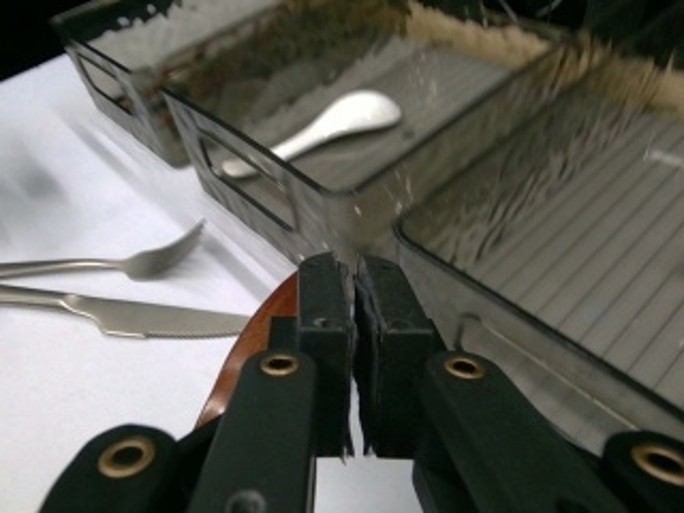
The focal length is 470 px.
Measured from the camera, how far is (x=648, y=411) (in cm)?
12.6

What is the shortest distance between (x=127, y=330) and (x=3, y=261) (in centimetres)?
12.3

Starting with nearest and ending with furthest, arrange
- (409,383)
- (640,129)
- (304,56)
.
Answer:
(409,383) → (640,129) → (304,56)

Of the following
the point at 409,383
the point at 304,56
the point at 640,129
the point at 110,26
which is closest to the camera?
the point at 409,383

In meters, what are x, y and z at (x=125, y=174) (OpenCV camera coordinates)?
(-0.162, -0.061, 0.332)

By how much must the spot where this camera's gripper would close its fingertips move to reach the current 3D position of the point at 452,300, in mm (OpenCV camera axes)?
(39, 8, 49)

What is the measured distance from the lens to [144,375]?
0.22m

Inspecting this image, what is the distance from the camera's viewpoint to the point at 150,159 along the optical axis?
1.121 feet

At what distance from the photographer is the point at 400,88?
0.37 meters

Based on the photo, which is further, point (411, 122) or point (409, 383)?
point (411, 122)

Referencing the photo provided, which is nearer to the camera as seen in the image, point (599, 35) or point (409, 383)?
point (409, 383)

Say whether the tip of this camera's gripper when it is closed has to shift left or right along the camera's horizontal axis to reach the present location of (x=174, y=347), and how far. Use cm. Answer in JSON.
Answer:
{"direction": "left", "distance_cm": 8.4}

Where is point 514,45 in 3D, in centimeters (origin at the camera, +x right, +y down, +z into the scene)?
(13.0, -16.1, 36.7)

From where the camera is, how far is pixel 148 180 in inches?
12.73

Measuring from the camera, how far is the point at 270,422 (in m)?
0.06

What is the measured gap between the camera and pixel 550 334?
137 millimetres

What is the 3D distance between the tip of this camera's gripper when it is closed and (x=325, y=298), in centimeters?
2.9

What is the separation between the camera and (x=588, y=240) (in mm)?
254

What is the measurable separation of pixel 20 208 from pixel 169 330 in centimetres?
18.3

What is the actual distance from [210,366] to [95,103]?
0.978ft

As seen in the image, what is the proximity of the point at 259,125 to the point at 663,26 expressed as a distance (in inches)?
9.72

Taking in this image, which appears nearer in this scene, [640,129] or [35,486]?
[35,486]

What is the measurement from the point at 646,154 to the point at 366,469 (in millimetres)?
249

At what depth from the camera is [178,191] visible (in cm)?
31.2

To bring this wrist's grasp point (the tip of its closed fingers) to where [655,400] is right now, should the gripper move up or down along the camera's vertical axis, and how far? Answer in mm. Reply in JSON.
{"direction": "down", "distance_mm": 28}

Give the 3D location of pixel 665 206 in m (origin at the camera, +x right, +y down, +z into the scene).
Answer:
(0.172, -0.027, 0.265)

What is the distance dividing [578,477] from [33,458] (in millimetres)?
231
